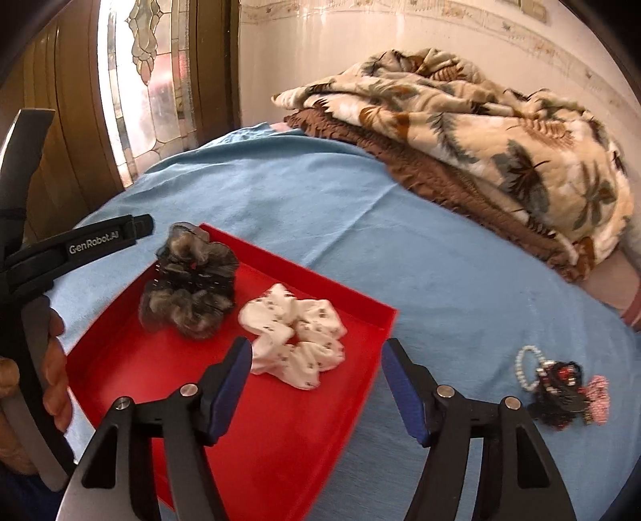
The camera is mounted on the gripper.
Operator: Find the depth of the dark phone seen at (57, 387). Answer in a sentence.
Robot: No dark phone in view, so I can't say.
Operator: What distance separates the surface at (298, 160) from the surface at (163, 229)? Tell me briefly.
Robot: Somewhere around 30.7 centimeters.
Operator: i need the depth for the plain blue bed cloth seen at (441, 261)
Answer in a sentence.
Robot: It's roughly 31.6 centimeters from the lens.
